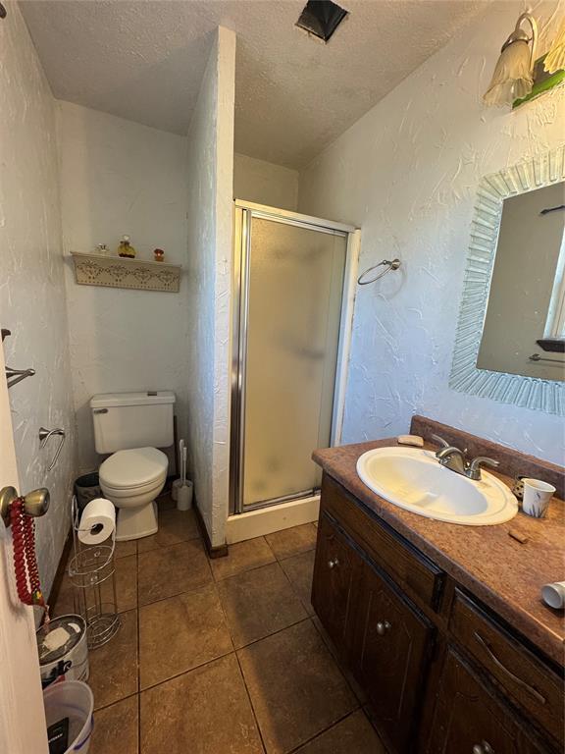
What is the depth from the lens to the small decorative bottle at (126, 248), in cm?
184.4
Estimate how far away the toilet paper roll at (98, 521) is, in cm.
113.8
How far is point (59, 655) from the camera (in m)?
1.004
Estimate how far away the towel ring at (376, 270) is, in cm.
151.3
